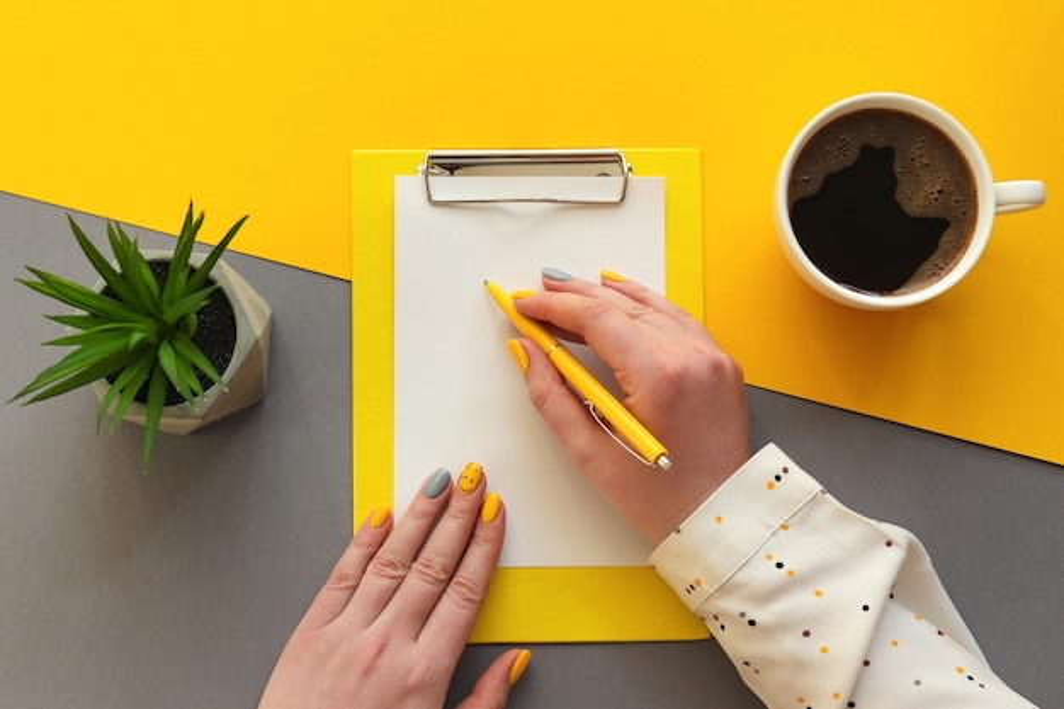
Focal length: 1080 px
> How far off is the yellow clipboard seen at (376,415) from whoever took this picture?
I'd estimate 58.4 centimetres.
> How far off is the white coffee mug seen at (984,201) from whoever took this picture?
I'd estimate 54.7 centimetres.
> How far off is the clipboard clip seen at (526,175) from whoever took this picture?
I'd estimate 59.2 centimetres.
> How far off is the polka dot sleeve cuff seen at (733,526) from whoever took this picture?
I'd estimate 52.8 centimetres.
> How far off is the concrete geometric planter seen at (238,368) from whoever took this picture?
I'd estimate 53.9 centimetres.
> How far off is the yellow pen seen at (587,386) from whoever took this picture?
I'd estimate 54.7 centimetres.
